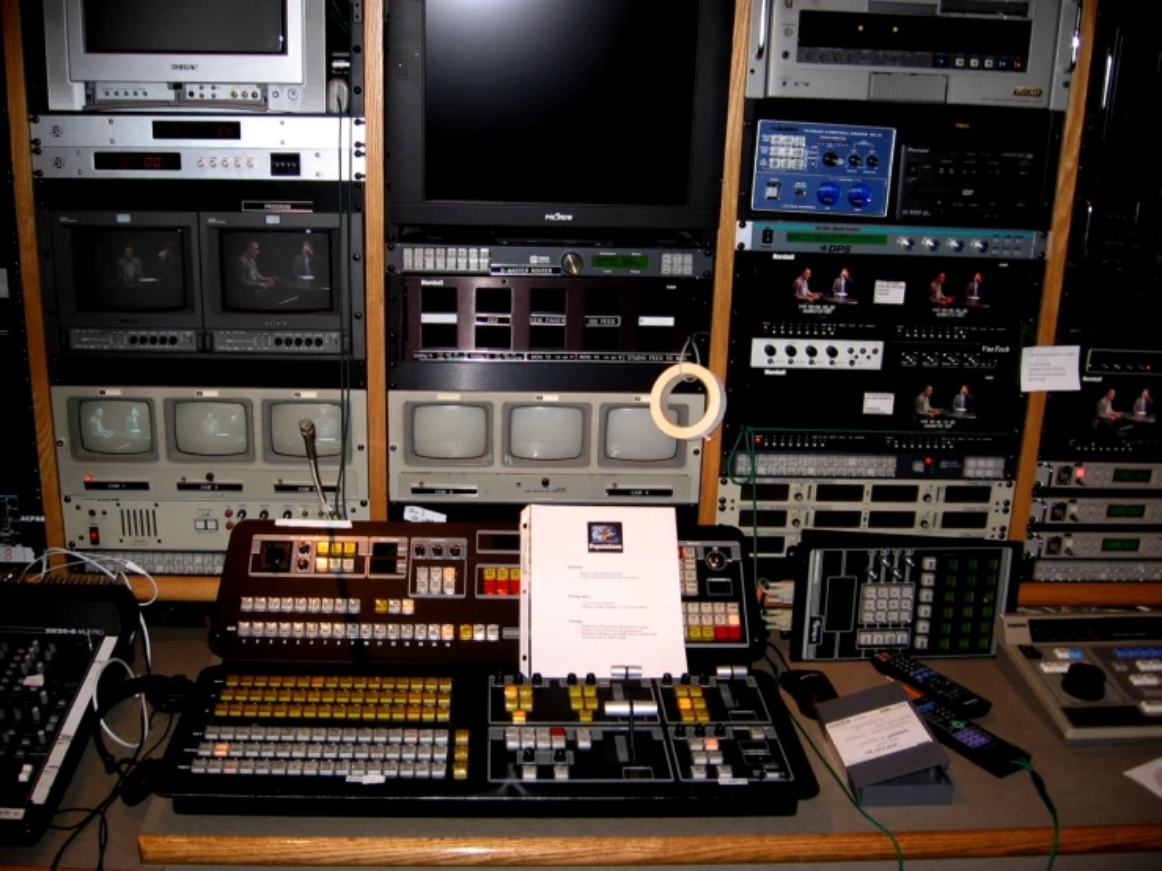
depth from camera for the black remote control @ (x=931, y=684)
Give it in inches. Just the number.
63.4
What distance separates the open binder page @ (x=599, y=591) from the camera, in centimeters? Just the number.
156.4
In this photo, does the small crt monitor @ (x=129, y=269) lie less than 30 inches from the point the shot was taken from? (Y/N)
N
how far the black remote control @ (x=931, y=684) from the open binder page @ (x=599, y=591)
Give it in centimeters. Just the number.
47.0
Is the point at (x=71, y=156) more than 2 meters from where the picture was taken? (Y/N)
N
